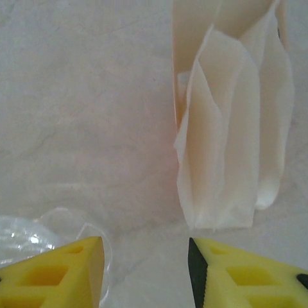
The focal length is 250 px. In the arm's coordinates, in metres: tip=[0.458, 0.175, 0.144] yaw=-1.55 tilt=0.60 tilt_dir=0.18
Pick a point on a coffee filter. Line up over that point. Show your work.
Coffee filter: at (232, 128)
Going straight down, the gripper lands at: (162, 214)
Error right in the image: about 0.039 m
Error up in the image: about 0.050 m
Image right, in the arm's axes = (cos(yaw), sin(yaw)) = (cos(-1.55), sin(-1.55)) = (0.021, -1.000)
Image up, in the arm's axes = (-sin(yaw), cos(yaw)) = (1.000, 0.021)
Move = error right * image right + error up * image up = 0.039 * (0.021, -1.000) + 0.050 * (1.000, 0.021) = (0.051, -0.038) m
Goal = tip + move = (0.458, 0.175) + (0.051, -0.038) = (0.509, 0.137) m
Length of the move = sqrt(0.051^2 + (-0.038)^2) = 0.064 m
Lined up before the move (within 0.02 m)? 0.064 >= 0.02, so no
